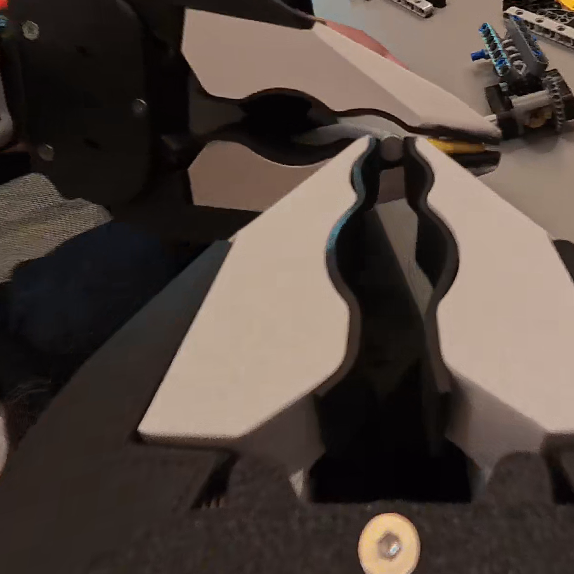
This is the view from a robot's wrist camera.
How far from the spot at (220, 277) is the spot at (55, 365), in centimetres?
23.6 centimetres
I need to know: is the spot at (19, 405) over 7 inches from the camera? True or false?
true
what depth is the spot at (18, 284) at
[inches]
14.1 inches
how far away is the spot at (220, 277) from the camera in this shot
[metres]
0.093 metres
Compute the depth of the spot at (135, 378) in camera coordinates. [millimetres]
80 millimetres
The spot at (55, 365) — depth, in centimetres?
30.4 centimetres
